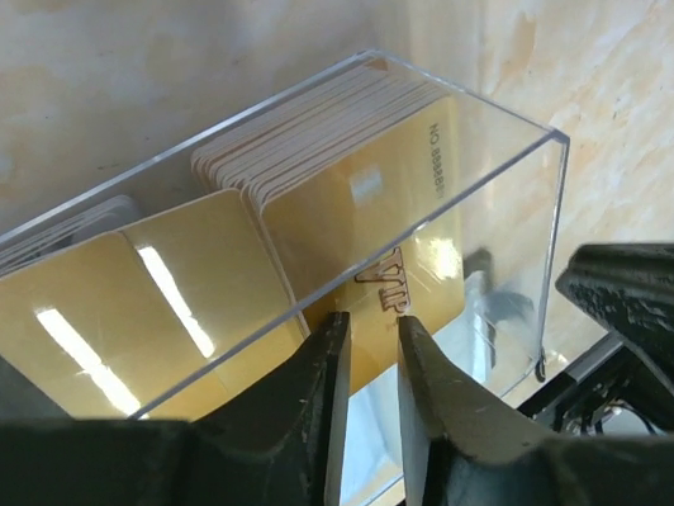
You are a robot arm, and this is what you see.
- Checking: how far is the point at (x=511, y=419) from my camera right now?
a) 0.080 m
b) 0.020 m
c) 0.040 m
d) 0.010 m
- a
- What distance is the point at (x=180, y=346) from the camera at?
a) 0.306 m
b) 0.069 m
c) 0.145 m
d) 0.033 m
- c
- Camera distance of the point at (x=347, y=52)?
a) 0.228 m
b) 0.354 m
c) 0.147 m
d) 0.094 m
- c
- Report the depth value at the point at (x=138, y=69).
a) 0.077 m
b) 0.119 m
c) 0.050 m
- b
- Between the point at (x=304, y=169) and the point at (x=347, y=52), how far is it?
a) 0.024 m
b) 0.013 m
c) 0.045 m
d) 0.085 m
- c
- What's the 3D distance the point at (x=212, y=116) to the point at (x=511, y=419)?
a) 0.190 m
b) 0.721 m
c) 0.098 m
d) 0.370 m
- c
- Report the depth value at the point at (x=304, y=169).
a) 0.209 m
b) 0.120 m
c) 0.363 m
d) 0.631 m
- b
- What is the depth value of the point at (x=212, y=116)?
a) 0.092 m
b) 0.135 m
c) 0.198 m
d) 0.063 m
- b
